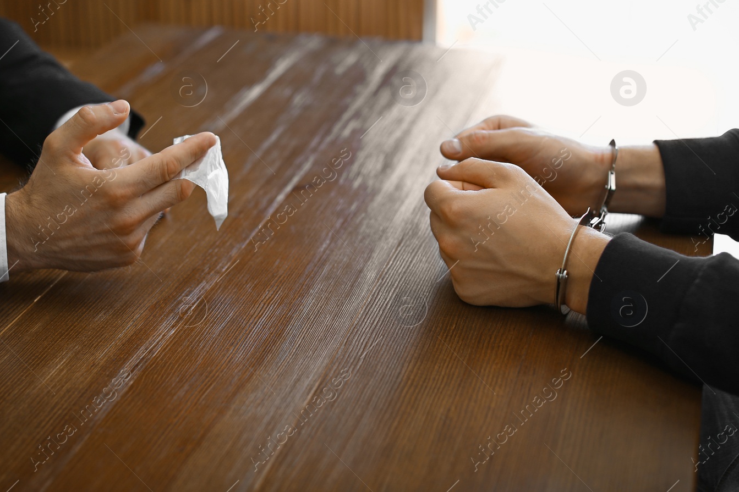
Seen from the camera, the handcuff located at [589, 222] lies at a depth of 88.1 centimeters.
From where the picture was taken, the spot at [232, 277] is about 82.3 centimeters away.
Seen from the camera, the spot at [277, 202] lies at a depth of 91.8 centimeters.
